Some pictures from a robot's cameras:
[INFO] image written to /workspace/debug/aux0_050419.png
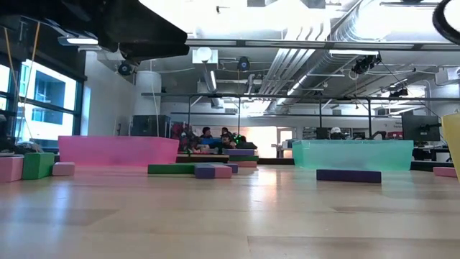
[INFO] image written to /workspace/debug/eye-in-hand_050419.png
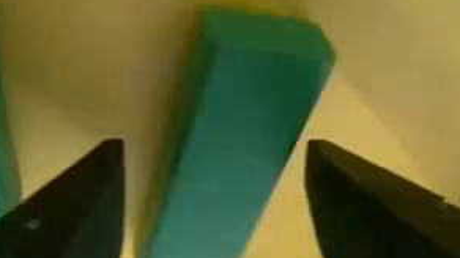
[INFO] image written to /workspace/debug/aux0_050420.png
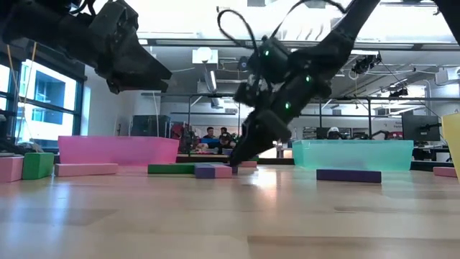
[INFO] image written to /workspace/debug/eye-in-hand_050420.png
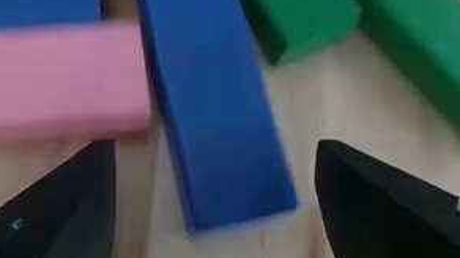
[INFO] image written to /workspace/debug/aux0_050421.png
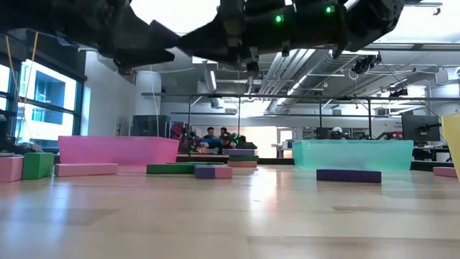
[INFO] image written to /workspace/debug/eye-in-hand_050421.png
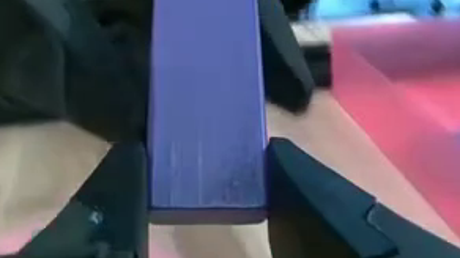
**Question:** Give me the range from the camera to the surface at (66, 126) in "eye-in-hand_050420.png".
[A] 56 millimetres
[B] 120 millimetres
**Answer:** [B] 120 millimetres

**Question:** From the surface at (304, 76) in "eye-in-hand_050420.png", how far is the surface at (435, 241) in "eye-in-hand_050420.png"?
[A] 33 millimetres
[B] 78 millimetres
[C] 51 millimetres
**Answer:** [B] 78 millimetres

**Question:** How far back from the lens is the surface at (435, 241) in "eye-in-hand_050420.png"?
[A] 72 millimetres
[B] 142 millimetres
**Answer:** [A] 72 millimetres

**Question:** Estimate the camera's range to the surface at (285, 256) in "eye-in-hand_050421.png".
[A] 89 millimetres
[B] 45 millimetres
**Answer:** [A] 89 millimetres

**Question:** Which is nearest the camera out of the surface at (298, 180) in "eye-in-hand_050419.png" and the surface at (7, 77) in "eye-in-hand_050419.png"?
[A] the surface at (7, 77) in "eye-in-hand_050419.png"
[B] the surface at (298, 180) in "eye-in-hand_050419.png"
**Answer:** [A] the surface at (7, 77) in "eye-in-hand_050419.png"

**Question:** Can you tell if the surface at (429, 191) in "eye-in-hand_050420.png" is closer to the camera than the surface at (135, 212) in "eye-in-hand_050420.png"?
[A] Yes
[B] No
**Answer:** [A] Yes

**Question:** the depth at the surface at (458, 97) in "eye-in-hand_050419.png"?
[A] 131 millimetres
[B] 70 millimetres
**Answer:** [A] 131 millimetres

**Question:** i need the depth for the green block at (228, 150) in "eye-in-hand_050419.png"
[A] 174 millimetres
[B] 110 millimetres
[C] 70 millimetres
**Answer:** [B] 110 millimetres

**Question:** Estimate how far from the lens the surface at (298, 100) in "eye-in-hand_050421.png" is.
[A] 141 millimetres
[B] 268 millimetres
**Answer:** [A] 141 millimetres

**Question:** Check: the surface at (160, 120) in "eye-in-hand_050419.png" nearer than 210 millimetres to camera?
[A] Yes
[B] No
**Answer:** [A] Yes

